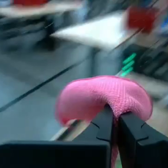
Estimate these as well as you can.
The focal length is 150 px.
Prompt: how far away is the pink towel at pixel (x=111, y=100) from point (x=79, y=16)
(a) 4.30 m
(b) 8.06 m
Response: (a) 4.30 m

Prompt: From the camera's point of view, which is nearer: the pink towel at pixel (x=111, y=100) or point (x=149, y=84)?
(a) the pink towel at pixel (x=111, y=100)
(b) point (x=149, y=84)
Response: (a) the pink towel at pixel (x=111, y=100)

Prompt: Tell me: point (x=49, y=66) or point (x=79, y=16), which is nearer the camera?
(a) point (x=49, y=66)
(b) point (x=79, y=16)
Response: (a) point (x=49, y=66)

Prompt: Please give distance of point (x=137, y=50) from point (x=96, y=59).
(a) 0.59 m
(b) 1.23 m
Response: (a) 0.59 m

